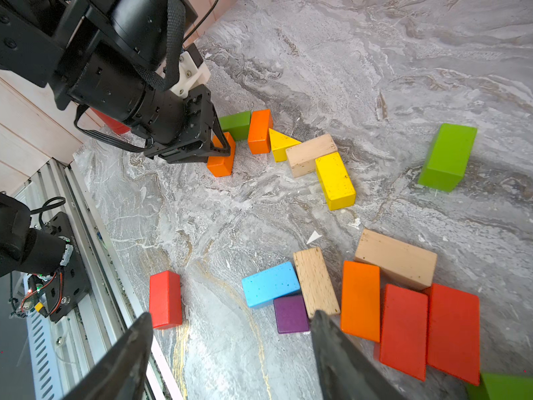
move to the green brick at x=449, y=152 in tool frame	right: 22.3 cm; up: 2.4 cm; forward: 16.6 cm
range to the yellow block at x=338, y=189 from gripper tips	20.9 cm
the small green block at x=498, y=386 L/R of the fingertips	right
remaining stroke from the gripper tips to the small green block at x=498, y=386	2.3 cm
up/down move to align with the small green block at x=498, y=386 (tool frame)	down: 9.0 cm
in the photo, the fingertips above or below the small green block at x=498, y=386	above
